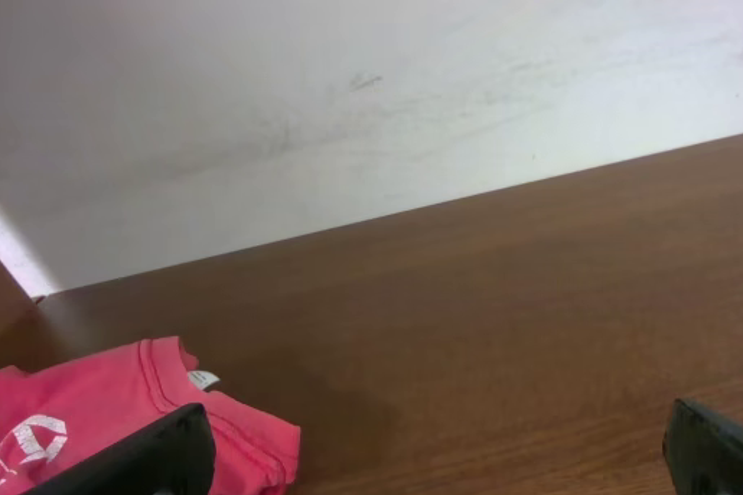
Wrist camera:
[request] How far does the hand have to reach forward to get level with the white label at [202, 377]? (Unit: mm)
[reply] 162 mm.
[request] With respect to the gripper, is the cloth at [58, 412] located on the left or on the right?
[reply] Left.
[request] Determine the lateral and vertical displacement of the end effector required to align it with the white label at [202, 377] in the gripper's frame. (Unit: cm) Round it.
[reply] Left: 15 cm; down: 12 cm.
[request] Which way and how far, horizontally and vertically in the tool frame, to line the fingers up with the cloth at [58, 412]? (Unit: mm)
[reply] Left: 220 mm; down: 122 mm.
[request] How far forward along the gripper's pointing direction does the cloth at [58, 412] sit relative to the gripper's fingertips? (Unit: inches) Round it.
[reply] 5 in.
